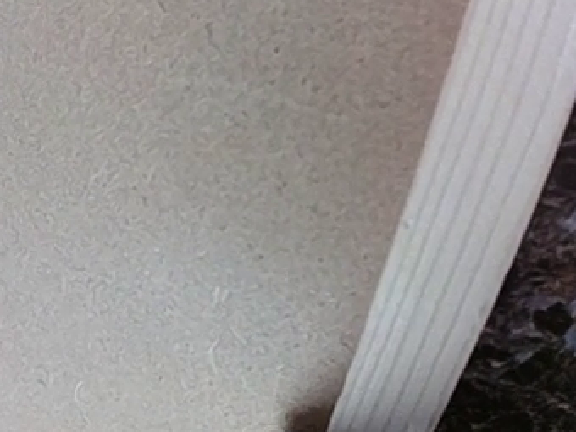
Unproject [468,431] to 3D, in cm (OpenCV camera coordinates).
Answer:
(3.1, 3.9, 9.4)

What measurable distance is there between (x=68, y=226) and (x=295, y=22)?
65 mm

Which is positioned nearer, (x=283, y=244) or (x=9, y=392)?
(x=283, y=244)

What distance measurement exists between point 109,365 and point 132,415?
0.041 ft

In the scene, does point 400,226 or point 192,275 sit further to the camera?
point 192,275

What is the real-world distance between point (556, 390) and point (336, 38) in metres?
0.065

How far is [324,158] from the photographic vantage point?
0.277ft

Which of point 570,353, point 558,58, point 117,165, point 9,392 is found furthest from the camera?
point 9,392

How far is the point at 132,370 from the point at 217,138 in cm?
5.5

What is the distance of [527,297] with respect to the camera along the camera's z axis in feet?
0.272

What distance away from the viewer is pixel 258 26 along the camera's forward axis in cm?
8.4

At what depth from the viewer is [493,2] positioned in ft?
0.209

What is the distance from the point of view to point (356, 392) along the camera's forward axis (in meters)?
0.087

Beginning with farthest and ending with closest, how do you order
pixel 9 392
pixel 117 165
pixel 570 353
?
pixel 9 392, pixel 117 165, pixel 570 353

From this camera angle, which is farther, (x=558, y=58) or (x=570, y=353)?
(x=570, y=353)

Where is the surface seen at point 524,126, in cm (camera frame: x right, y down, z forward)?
(2.9, -1.1, 6.6)

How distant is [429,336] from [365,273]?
0.014 metres

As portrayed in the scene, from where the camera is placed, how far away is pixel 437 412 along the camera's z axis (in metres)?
0.081

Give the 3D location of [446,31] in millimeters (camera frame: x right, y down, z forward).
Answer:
(21, -24, 71)

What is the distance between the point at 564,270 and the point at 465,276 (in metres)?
0.018

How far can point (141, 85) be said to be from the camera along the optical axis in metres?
0.097

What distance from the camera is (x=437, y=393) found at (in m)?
0.081

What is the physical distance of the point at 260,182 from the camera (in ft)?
0.297
